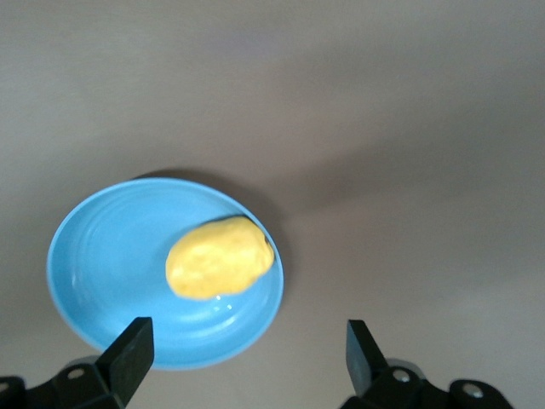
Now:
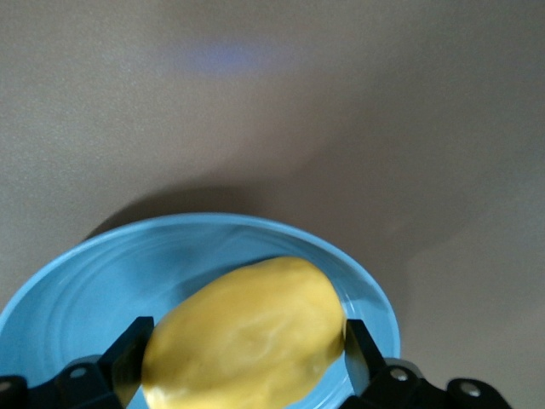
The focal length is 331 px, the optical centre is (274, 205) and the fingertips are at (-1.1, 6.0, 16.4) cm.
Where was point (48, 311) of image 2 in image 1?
[87, 222]
